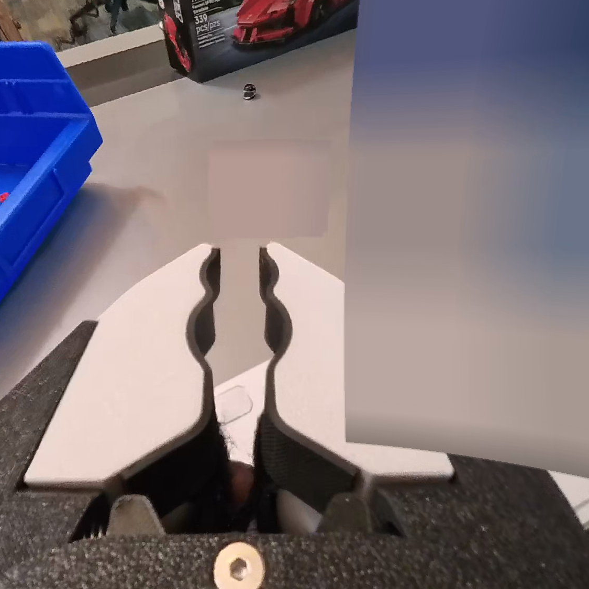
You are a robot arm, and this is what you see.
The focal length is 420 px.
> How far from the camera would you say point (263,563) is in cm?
The depth is 5.2 cm.
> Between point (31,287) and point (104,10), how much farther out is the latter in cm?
The gap is 230.7 cm.
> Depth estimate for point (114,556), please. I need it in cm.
Somewhere near 5.0 cm.
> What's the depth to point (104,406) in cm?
The camera is 7.2 cm from point (104,406).
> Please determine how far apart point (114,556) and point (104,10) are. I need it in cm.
Around 341.4 cm.
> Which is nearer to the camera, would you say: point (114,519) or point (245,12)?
It looks like point (114,519) is nearer.
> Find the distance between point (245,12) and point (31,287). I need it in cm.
Looks like 35.1 cm.
